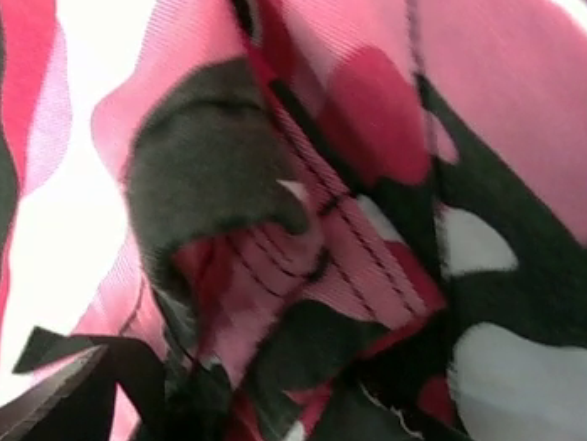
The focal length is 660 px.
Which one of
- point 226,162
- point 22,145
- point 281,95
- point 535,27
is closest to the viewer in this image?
point 535,27

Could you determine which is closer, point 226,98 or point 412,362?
point 226,98

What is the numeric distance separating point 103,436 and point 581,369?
9.1 cm

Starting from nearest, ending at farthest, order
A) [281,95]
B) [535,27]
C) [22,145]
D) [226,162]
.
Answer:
[535,27]
[226,162]
[281,95]
[22,145]

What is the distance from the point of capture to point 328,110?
0.113 metres

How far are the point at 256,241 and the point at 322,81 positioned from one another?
29mm

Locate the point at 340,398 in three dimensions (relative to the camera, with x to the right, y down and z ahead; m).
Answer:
(0.010, 0.036, 0.133)

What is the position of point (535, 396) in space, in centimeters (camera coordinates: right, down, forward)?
(3.8, 2.8, 10.3)

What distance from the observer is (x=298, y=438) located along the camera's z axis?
0.453 ft

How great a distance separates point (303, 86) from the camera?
4.54 inches

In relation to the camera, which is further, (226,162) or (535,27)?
(226,162)

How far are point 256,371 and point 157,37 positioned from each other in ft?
0.217

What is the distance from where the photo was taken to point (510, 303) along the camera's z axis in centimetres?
9.8

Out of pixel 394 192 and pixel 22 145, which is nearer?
pixel 394 192

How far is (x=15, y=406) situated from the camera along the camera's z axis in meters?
0.101

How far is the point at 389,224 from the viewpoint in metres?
0.114

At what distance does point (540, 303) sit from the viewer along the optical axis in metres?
0.091

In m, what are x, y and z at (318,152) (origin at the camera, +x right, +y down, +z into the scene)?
(0.004, -0.012, 0.119)

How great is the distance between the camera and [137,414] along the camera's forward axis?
0.161 meters

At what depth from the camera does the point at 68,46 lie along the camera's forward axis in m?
0.154

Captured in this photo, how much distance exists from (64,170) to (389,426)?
117 mm

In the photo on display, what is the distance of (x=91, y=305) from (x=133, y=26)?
0.089 meters

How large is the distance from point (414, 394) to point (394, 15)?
71mm
